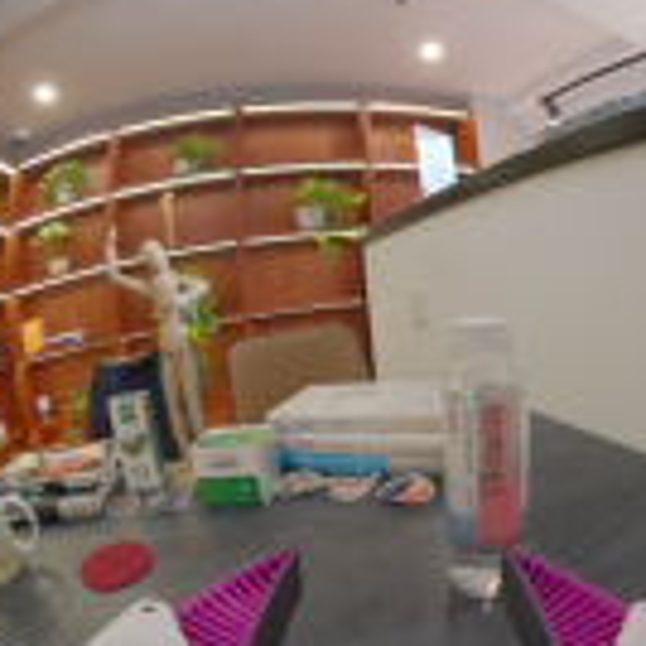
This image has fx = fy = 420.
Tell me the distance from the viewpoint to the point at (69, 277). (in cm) 209.3
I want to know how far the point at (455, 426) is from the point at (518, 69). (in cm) 268.3
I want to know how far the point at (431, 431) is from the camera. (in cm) 50.3
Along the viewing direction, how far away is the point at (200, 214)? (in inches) 92.0
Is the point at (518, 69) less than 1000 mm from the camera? no
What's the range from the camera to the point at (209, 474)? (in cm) 51.4
